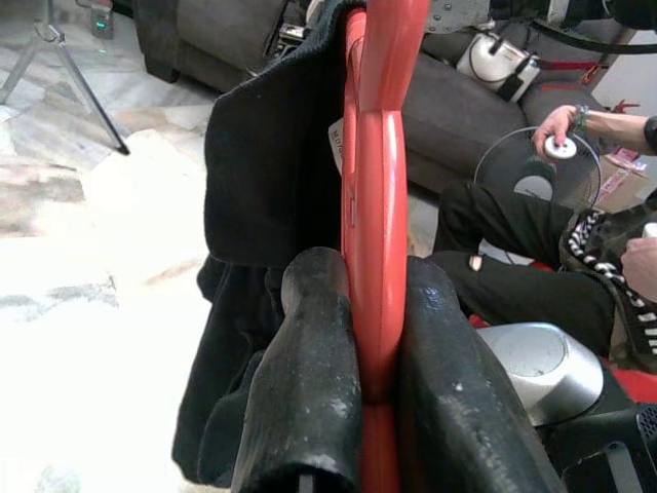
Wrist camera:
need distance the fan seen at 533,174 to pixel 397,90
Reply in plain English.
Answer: I'd say 130.1 centimetres.
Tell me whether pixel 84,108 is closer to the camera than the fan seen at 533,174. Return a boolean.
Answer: false
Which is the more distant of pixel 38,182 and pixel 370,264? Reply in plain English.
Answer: Pixel 38,182, it's more distant.
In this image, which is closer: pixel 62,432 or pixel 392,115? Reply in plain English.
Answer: The closer one is pixel 392,115.
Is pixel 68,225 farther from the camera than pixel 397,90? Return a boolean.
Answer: true
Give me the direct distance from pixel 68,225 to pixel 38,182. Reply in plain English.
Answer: The distance is about 19.5 centimetres.
